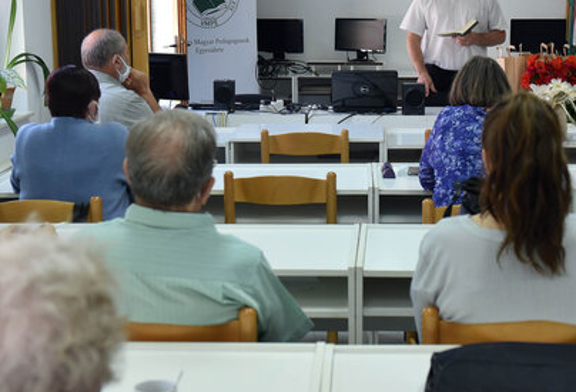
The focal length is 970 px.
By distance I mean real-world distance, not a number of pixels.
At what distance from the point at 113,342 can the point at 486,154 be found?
1408mm

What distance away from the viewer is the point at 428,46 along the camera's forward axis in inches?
281

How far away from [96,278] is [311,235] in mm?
2181

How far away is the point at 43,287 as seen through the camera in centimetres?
104

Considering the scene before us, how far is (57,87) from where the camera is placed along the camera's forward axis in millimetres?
3870

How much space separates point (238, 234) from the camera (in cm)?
330

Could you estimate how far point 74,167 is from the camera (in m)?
3.87

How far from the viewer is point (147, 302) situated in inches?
88.1

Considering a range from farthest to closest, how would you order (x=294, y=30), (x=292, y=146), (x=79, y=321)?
(x=294, y=30) > (x=292, y=146) > (x=79, y=321)

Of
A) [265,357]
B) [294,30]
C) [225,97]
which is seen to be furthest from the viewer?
[294,30]

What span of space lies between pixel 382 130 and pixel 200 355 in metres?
3.39

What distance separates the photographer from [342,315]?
9.84 feet

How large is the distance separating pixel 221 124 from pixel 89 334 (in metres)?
5.14

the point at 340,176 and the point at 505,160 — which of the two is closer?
the point at 505,160

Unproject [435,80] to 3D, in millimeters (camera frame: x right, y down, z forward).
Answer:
(1061, -830, 6952)

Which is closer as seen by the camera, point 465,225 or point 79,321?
point 79,321

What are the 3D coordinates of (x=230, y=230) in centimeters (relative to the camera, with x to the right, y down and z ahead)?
(-20, 12, 333)

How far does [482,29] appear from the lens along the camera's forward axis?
6939 millimetres

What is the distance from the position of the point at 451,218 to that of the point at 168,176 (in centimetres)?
69

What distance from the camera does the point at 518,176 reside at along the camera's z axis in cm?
222

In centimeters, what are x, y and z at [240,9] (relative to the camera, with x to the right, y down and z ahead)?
(-43, -170, 882)

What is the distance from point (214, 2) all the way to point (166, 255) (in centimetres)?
687

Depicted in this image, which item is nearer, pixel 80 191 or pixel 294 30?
pixel 80 191
